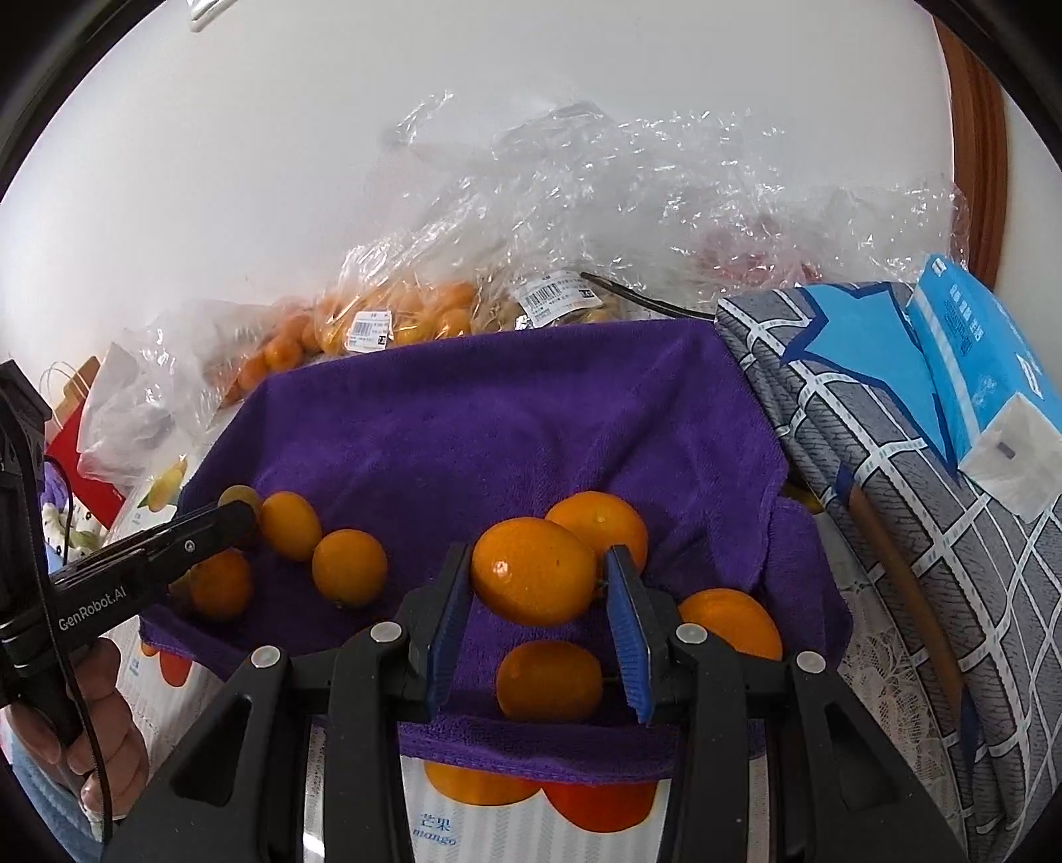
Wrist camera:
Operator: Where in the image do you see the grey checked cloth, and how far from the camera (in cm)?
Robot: column 863, row 452, 11.9 centimetres
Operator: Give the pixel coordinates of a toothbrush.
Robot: This image doesn't seem to have a toothbrush in it.
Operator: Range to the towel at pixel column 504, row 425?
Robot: 22.4 centimetres
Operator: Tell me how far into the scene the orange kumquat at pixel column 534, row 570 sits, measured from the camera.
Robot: 9.9 centimetres
